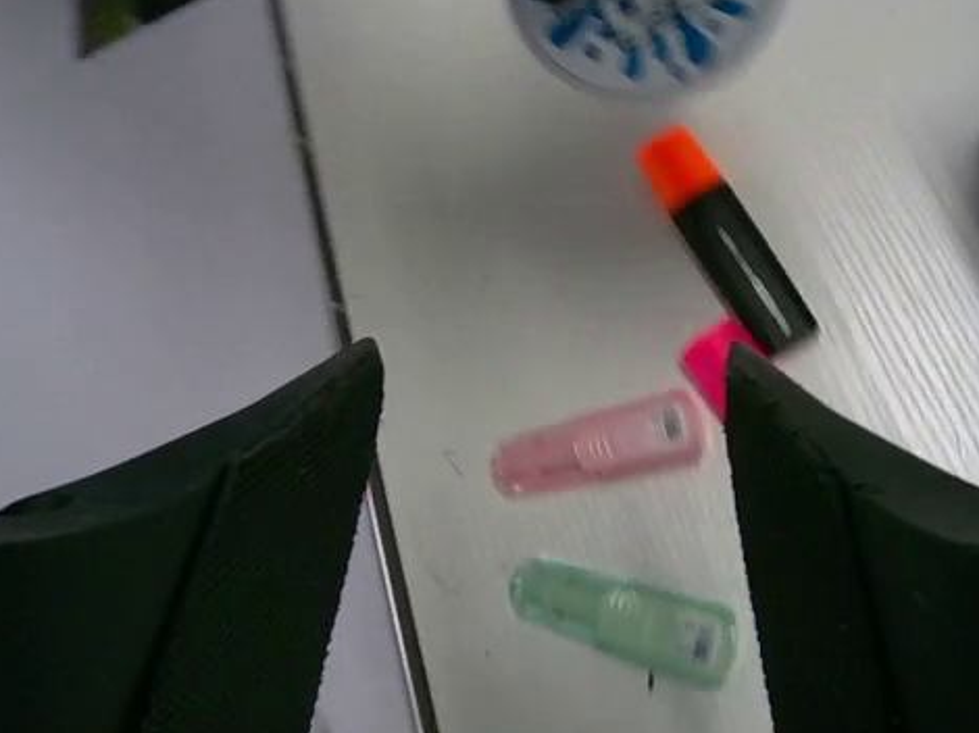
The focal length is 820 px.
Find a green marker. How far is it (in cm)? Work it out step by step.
Position in the image: (671, 634)
Opposite edges: (512, 593), (733, 652)
Apparent size = sqrt((733 - 512)^2 + (652 - 593)^2) = 229 px
Real size ≈ 8.4 cm
Distance from the camera = focal length * real size / apparent size = 820 * 8.4 / 229 = 30.1 cm
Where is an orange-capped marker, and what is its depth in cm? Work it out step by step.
Position in the image: (740, 267)
Opposite edges: (658, 136), (790, 343)
Apparent size = sqrt((790 - 658)^2 + (343 - 136)^2) = 246 px
Real size ≈ 10.3 cm
Distance from the camera = focal length * real size / apparent size = 820 * 10.3 / 246 = 34.3 cm
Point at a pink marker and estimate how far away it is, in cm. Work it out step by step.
Position in the image: (642, 436)
Opposite edges: (491, 474), (700, 422)
Apparent size = sqrt((700 - 491)^2 + (474 - 422)^2) = 215 px
Real size ≈ 8.5 cm
Distance from the camera = focal length * real size / apparent size = 820 * 8.5 / 215 = 32.4 cm
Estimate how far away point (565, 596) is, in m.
0.300
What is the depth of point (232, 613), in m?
0.089
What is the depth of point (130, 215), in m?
0.430
